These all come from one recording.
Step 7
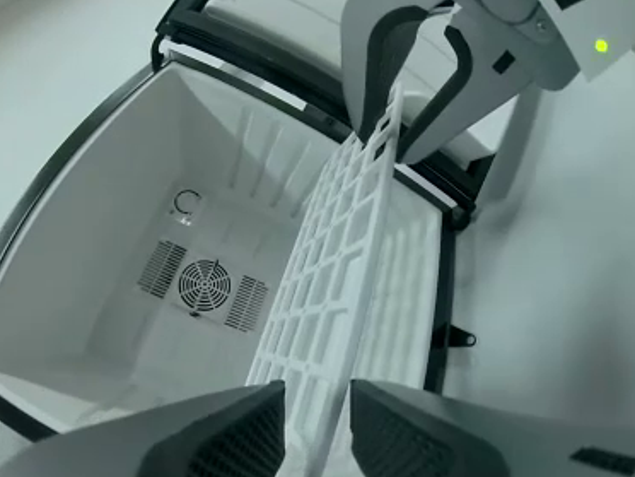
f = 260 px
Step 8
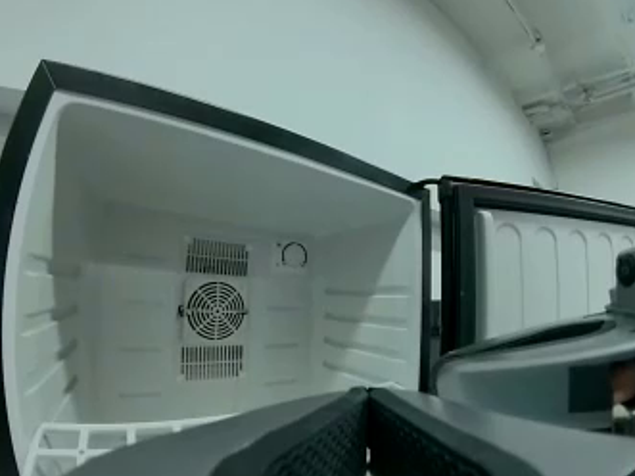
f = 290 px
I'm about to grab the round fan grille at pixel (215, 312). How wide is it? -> That'd be about 8.2 centimetres.
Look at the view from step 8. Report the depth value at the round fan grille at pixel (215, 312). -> About 37.2 centimetres from the camera.
